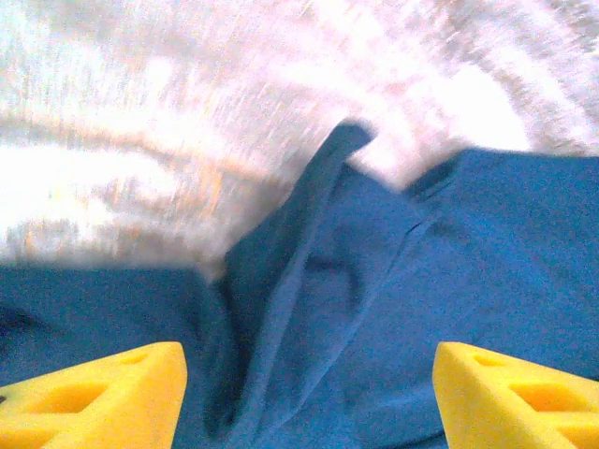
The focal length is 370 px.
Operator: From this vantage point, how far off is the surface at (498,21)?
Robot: Roughly 28.4 centimeters
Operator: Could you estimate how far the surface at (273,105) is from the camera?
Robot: Roughly 21.4 centimeters
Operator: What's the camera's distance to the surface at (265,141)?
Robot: Roughly 21.2 centimeters
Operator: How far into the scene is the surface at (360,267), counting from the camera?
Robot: Roughly 20.6 centimeters
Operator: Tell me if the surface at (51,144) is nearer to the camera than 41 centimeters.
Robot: Yes
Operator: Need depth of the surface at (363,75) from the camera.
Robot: Roughly 23.7 centimeters
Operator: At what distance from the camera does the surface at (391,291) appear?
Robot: Roughly 23.8 centimeters
